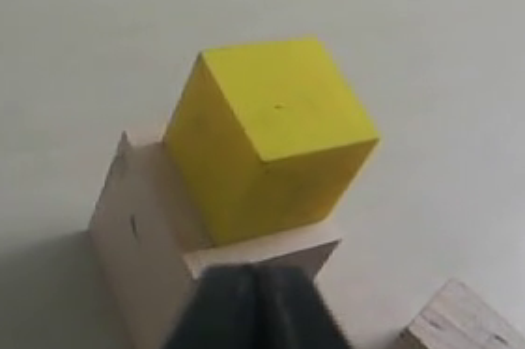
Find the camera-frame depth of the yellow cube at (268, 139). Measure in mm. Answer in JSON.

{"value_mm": 351}

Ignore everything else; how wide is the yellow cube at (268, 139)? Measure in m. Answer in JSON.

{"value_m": 0.078}

